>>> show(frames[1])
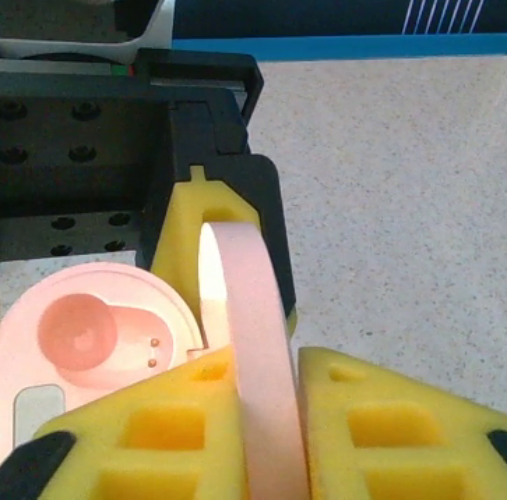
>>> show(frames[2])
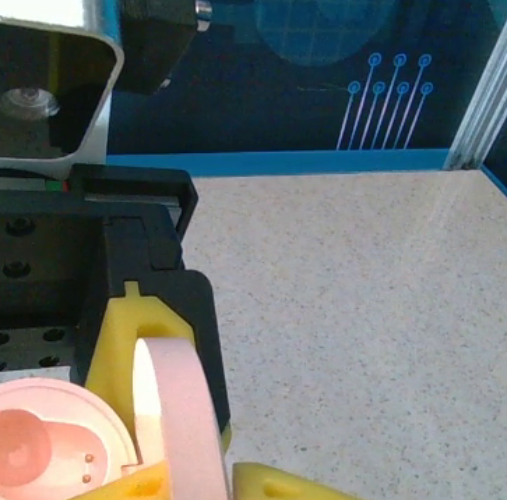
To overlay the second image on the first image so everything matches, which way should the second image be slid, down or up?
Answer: up
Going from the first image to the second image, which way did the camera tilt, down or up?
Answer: up
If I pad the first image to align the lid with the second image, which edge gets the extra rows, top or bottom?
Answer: top
